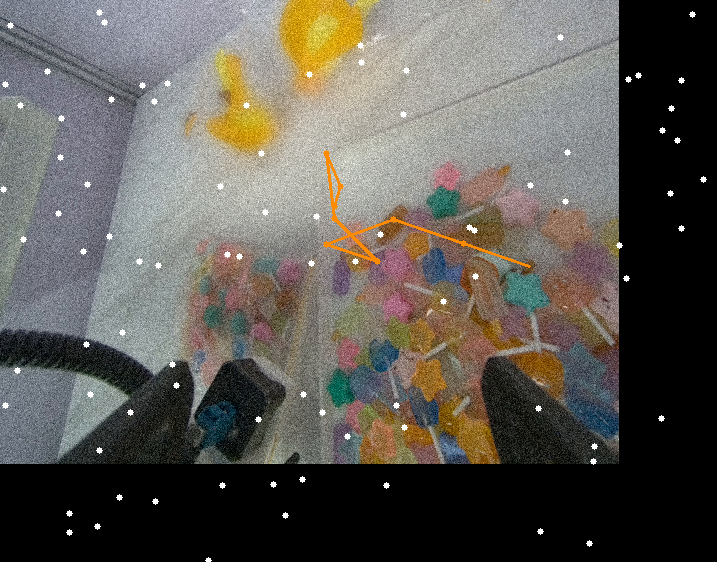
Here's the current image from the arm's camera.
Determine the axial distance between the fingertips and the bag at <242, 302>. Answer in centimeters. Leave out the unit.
18.2
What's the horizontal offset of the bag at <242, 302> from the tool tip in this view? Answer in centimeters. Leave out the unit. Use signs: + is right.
-9.7
